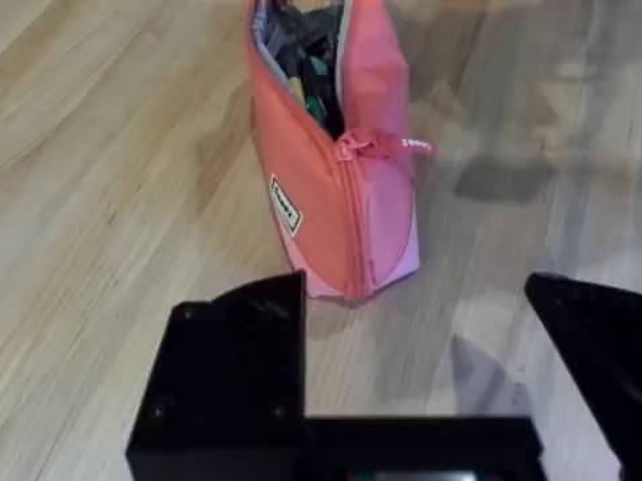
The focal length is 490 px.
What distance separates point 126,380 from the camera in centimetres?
28.3

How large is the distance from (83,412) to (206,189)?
0.164 metres

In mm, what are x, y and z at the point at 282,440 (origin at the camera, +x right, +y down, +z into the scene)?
(-8, 43, 104)

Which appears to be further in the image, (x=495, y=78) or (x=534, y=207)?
(x=495, y=78)

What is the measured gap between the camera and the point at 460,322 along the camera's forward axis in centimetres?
31.1

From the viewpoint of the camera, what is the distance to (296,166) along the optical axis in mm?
272

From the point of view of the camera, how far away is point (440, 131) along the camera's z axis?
384 millimetres

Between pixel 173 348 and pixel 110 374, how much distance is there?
178 mm

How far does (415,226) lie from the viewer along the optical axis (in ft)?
1.023

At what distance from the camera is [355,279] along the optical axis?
10.76 inches

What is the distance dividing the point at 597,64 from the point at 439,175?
0.194m

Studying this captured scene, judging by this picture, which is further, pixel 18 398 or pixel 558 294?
pixel 18 398

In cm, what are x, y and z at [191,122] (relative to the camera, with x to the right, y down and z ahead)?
(-10.0, -9.2, 37.7)

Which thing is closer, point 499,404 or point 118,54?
point 499,404

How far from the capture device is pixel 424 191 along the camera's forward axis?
357mm

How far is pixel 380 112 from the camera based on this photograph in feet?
0.969

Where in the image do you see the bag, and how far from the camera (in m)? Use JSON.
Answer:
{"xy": [339, 187], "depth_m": 0.251}

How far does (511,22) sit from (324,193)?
31.0 cm
